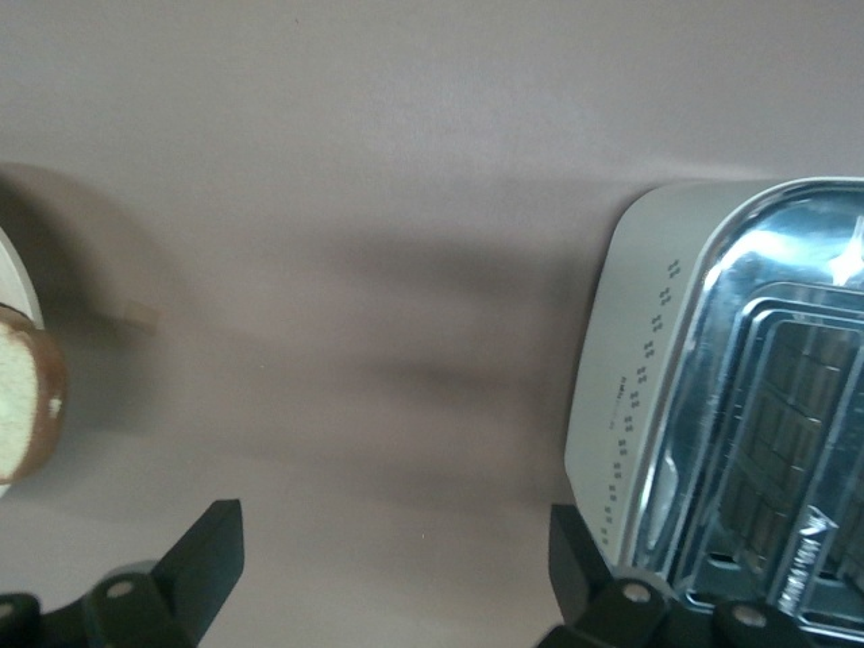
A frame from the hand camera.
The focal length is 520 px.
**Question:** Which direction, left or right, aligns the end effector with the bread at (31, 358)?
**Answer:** The answer is left.

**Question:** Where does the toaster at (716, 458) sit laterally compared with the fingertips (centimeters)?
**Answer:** 13 centimeters to the right to line up with the toaster at (716, 458).

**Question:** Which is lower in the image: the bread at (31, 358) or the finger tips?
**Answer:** The finger tips are lower in the image.

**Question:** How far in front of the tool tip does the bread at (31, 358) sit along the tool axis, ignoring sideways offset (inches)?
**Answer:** 7 inches from the fingertips.

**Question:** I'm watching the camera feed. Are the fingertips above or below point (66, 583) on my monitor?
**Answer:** In the photo, the fingertips are above point (66, 583).

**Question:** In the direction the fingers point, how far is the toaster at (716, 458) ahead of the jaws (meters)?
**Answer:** About 0.06 meters, forward only.

